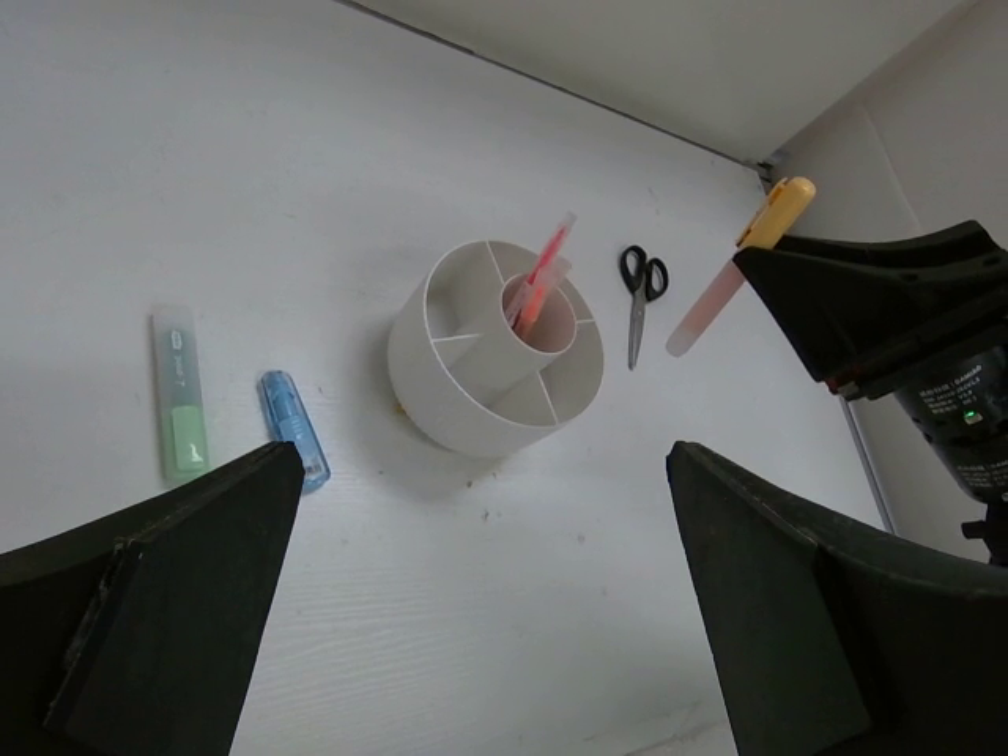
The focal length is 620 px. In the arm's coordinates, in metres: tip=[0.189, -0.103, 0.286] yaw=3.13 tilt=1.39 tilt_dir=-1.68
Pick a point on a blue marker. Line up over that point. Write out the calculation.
Blue marker: pixel (289, 421)
Spot straight below the gripper: (268, 603)
Error right in the image: about -0.008 m, ignoring height (the point only appears right of the landing spot because of the viewpoint)
Error up in the image: about 0.112 m
Image right, in the arm's axes = (cos(yaw), sin(yaw)) = (cos(3.13), sin(3.13)) = (-1.000, 0.012)
Image up, in the arm's axes = (-sin(yaw), cos(yaw)) = (-0.012, -1.000)
Move = error right * image right + error up * image up = -0.008 * (-1.000, 0.012) + 0.112 * (-0.012, -1.000) = (0.007, -0.112) m
Goal = tip + move = (0.189, -0.103) + (0.007, -0.112) = (0.196, -0.215) m
Length of the move = sqrt(0.007^2 + (-0.112)^2) = 0.112 m
Lined up to begin with (within 0.02 m)? 0.112 >= 0.02, so no
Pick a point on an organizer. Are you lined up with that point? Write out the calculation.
Organizer: pixel (463, 355)
Spot straight below the gripper: (268, 603)
Error right in the image: about 0.092 m
Error up in the image: about 0.164 m
Image right, in the arm's axes = (cos(yaw), sin(yaw)) = (cos(3.13), sin(3.13)) = (-1.000, 0.012)
Image up, in the arm's axes = (-sin(yaw), cos(yaw)) = (-0.012, -1.000)
Move = error right * image right + error up * image up = 0.092 * (-1.000, 0.012) + 0.164 * (-0.012, -1.000) = (-0.094, -0.163) m
Goal = tip + move = (0.189, -0.103) + (-0.094, -0.163) = (0.095, -0.266) m
Length of the move = sqrt((-0.094)^2 + (-0.163)^2) = 0.188 m
Lined up (within 0.02 m)? 0.188 >= 0.02, so no
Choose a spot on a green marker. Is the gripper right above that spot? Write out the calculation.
Green marker: pixel (180, 397)
Spot straight below the gripper: (268, 603)
Error right in the image: about -0.074 m
Error up in the image: about 0.113 m
Image right, in the arm's axes = (cos(yaw), sin(yaw)) = (cos(3.13), sin(3.13)) = (-1.000, 0.012)
Image up, in the arm's axes = (-sin(yaw), cos(yaw)) = (-0.012, -1.000)
Move = error right * image right + error up * image up = -0.074 * (-1.000, 0.012) + 0.113 * (-0.012, -1.000) = (0.073, -0.114) m
Goal = tip + move = (0.189, -0.103) + (0.073, -0.114) = (0.262, -0.217) m
Length of the move = sqrt(0.073^2 + (-0.114)^2) = 0.135 m
Lined up (within 0.02 m)? 0.135 >= 0.02, so no
